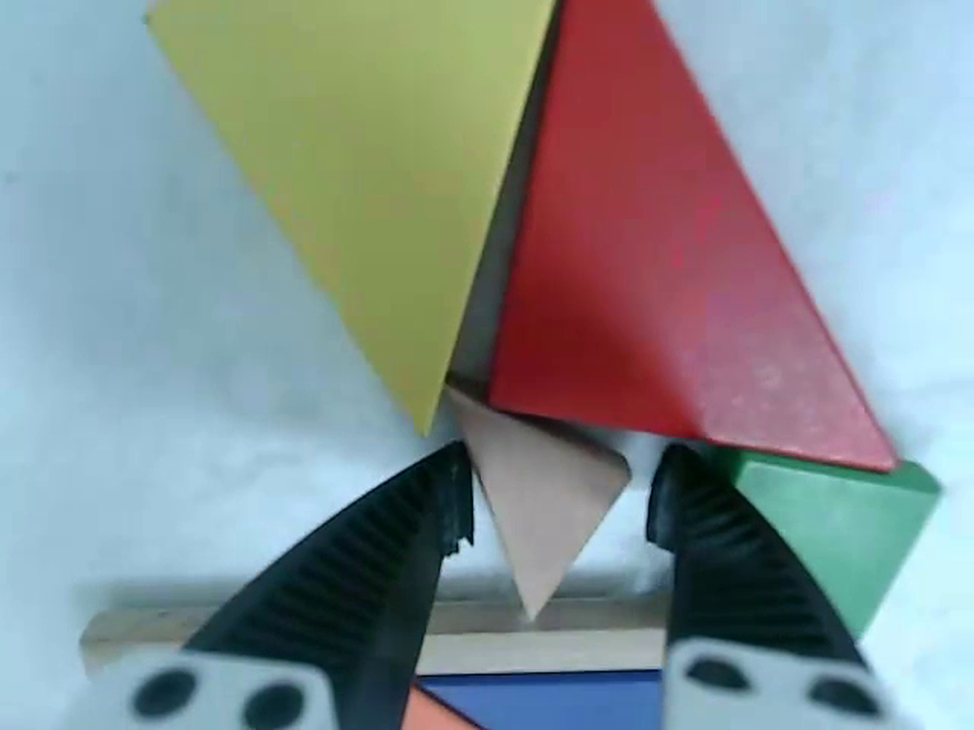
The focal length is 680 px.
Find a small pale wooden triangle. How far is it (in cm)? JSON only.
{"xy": [536, 487], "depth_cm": 11.7}
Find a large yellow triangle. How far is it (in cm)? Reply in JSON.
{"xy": [358, 169], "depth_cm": 9.3}
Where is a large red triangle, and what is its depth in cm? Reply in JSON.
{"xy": [655, 259], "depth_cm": 10.2}
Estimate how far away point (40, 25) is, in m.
0.09
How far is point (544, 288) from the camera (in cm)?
10.4
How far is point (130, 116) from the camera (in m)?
0.10
